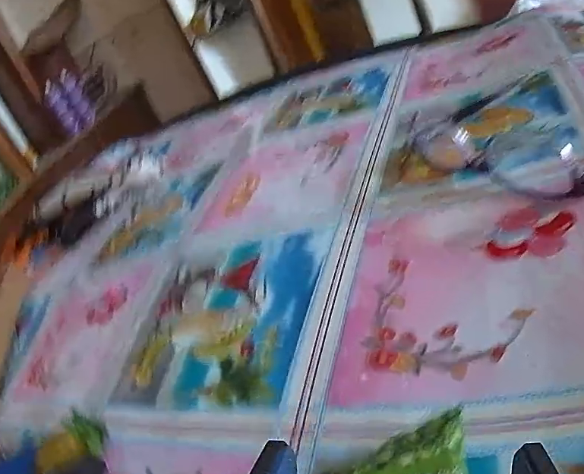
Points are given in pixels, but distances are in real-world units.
Give an estimate of the distance between the spot at pixel (x=256, y=300) and the spot at pixel (x=98, y=340).
139 mm
Compute the depth of the spot at pixel (x=480, y=213) in camera coordinates.
229 mm
The spot at pixel (x=98, y=340) is it farther from camera than the spot at pixel (x=548, y=185)? Return a boolean.
True
What margin of depth does the spot at pixel (x=256, y=300) have over the spot at pixel (x=319, y=397)?
71 mm
If I'm looking through this camera, how far away is the spot at pixel (x=78, y=388)?
283 mm
